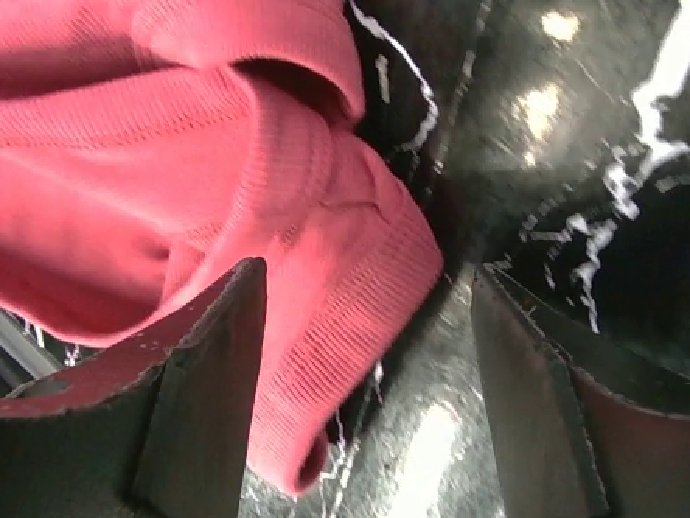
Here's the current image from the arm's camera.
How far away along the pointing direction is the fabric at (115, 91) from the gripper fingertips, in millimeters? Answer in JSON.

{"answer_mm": 35}

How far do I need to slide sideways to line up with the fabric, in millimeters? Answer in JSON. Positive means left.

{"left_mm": 61}

